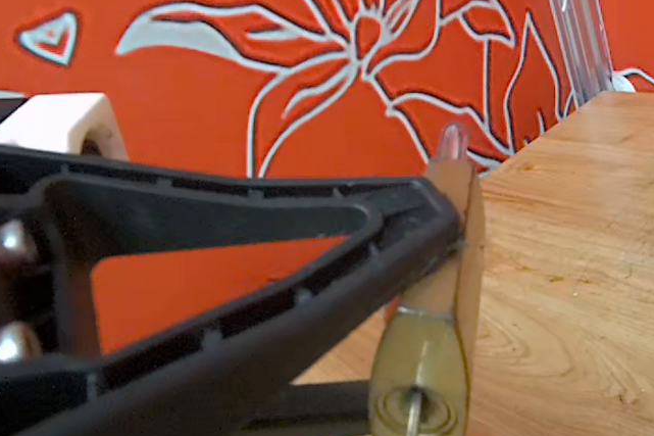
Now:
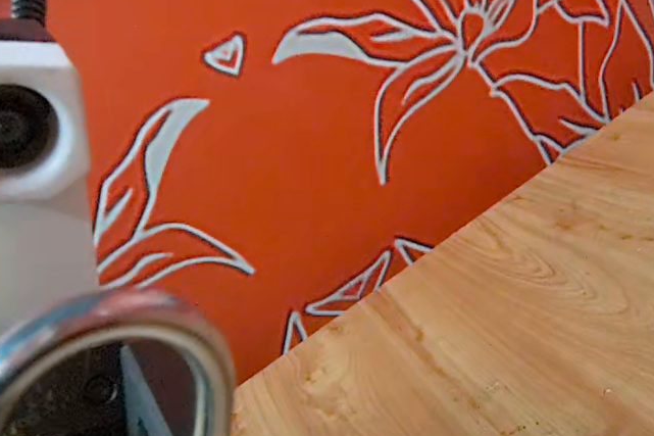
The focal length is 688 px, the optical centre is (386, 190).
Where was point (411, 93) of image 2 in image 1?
[294, 105]
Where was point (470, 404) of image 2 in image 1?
out of view
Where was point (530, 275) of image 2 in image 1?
hidden
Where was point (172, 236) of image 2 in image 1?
out of view
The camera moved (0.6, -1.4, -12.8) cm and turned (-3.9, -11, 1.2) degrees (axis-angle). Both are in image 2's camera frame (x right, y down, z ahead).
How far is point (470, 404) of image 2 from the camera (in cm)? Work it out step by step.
Match in image 1: out of view, so can't triangulate
Depth: about 49.4 cm
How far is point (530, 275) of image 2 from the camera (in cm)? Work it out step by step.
Match in image 1: hidden, so can't triangulate
Depth: about 59.8 cm
